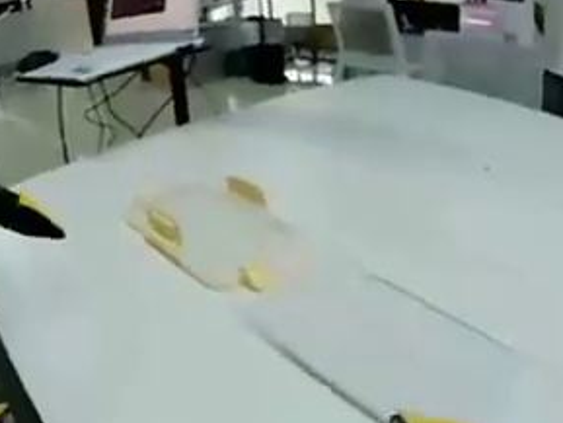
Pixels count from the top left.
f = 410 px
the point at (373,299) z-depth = 31.0 cm
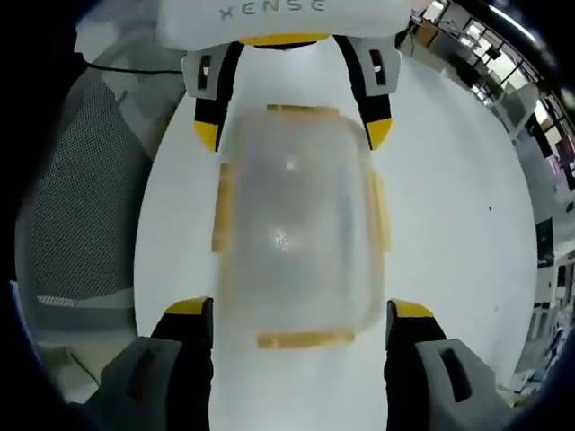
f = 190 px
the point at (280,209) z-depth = 19.3 cm
